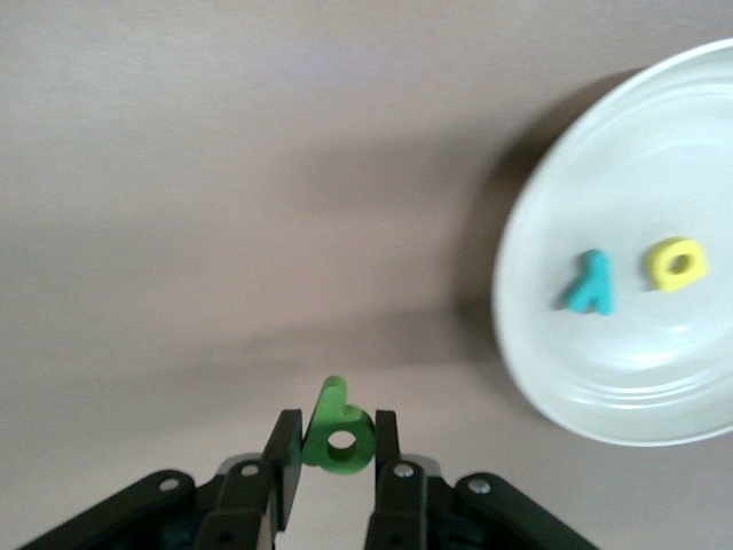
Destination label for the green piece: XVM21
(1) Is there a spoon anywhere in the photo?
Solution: No, there is no spoon in the photo.
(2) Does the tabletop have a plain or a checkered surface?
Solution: The tabletop has a plain surface.
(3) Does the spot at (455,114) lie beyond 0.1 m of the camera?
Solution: Yes.
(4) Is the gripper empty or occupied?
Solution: Occupied
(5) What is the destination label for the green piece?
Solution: The destination label for the green piece is XVM21.
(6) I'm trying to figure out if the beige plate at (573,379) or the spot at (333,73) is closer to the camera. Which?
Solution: It's the spot at (333,73).
